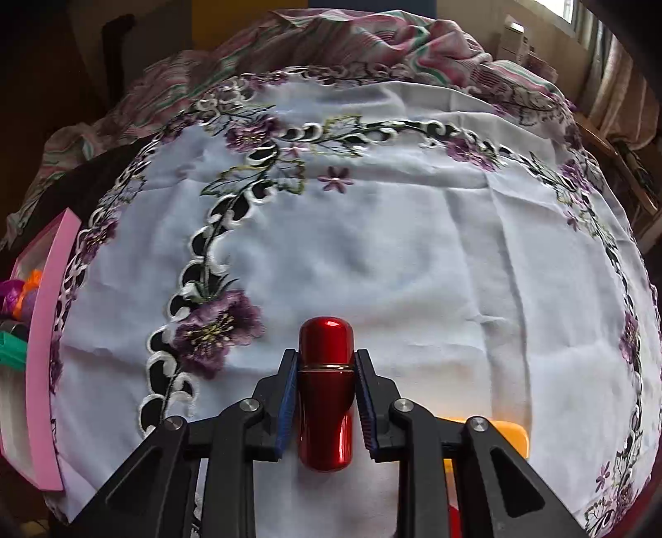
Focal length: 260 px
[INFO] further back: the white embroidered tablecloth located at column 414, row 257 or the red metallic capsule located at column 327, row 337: the white embroidered tablecloth
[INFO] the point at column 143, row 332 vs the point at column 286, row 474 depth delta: 1.4 inches
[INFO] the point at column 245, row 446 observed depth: 2.4 inches
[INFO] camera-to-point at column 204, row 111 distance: 10.1 inches
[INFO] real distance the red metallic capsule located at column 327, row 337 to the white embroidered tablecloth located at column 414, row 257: 3.4 inches
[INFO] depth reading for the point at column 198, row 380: 5.0 inches
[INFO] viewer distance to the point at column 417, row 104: 9.4 inches
